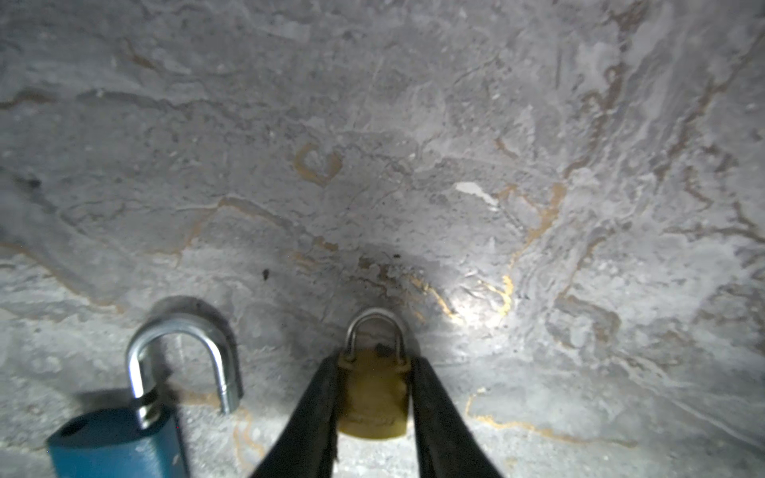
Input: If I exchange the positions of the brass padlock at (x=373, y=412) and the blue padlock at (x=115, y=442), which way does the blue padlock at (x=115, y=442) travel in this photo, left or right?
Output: Right.
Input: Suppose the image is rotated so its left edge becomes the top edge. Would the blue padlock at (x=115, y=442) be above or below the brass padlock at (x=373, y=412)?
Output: Above.
